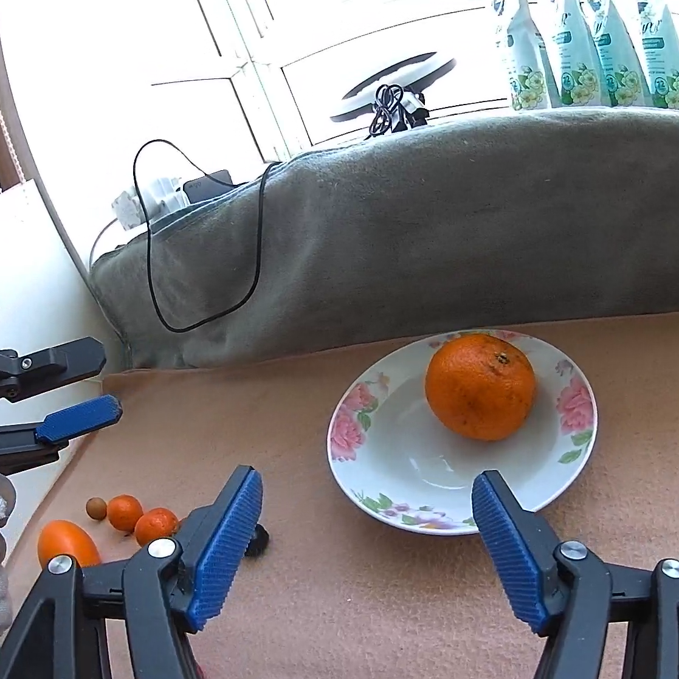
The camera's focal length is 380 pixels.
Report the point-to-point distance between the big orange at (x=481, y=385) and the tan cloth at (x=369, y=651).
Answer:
I get 6.6 inches.
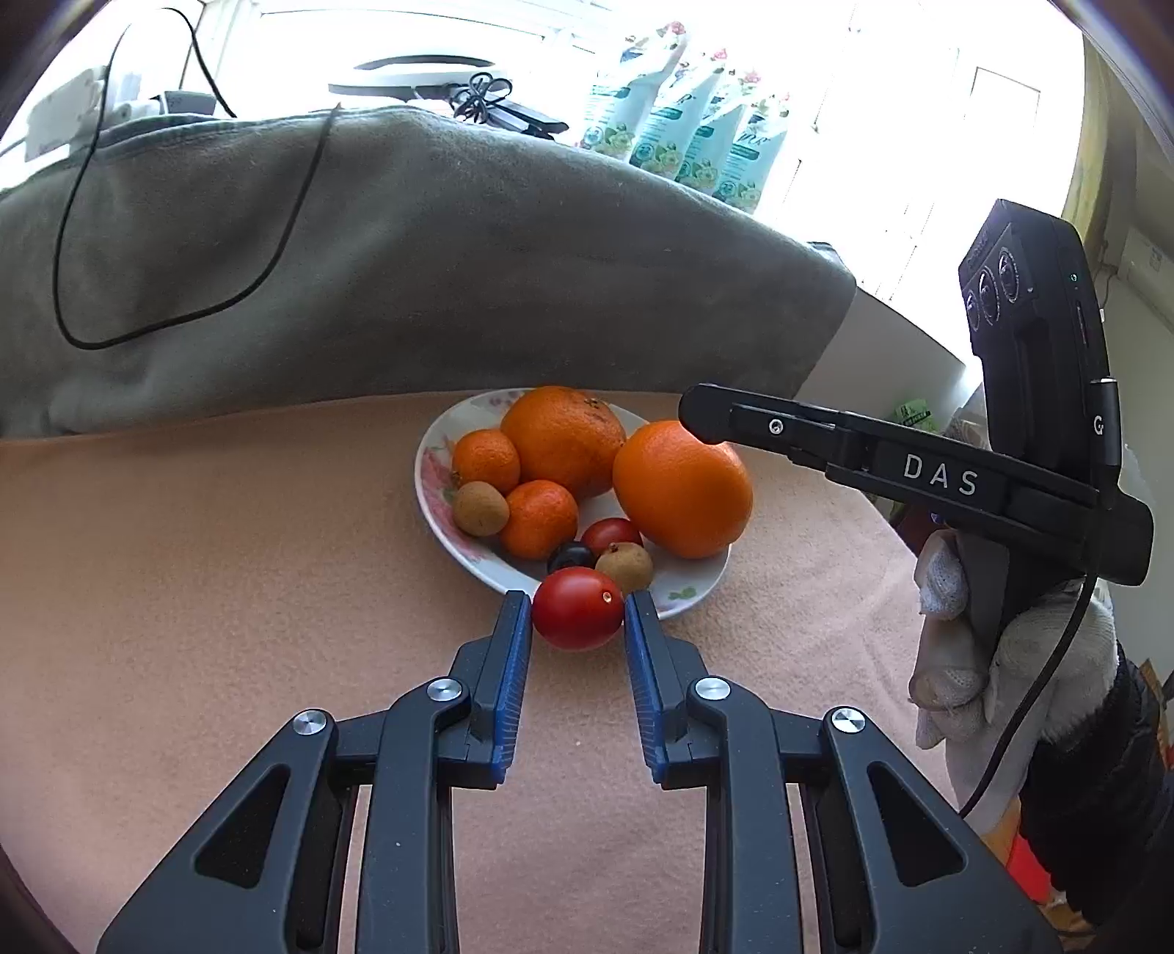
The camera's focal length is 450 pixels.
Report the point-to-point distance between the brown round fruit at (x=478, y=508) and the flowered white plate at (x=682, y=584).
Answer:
I get 4.2 inches.
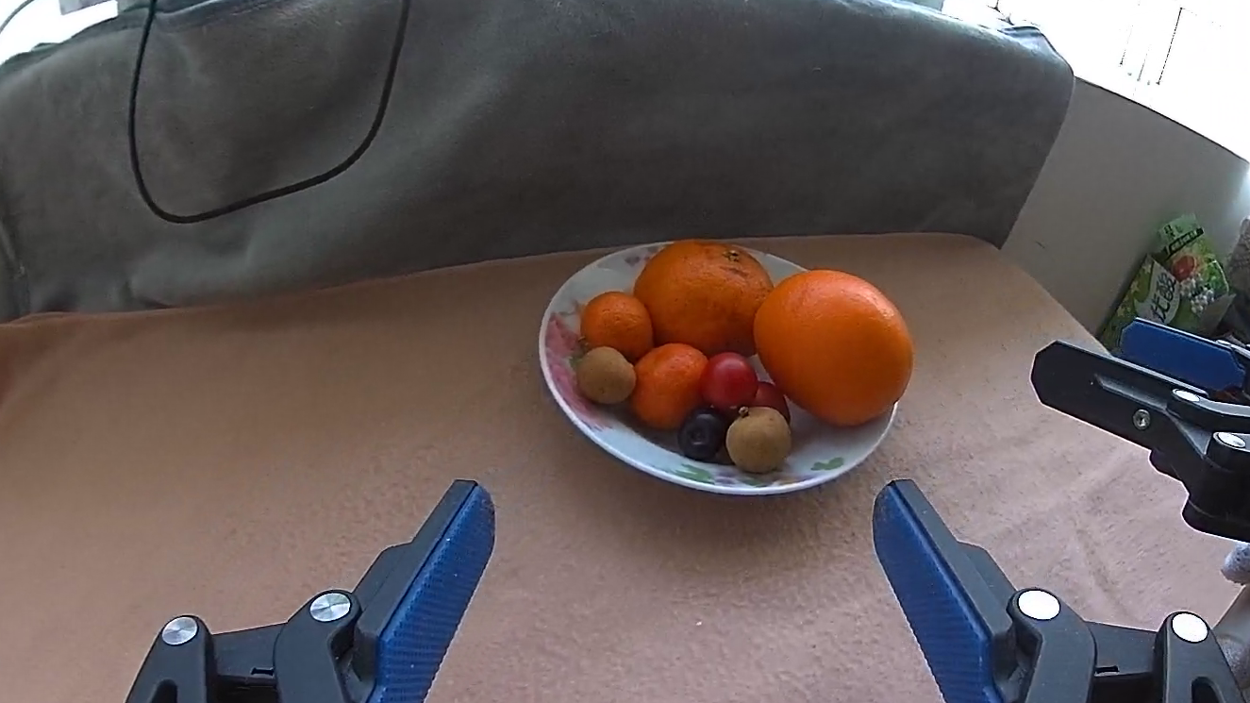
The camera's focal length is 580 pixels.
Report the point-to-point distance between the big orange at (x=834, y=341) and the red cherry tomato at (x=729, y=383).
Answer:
I get 1.9 inches.
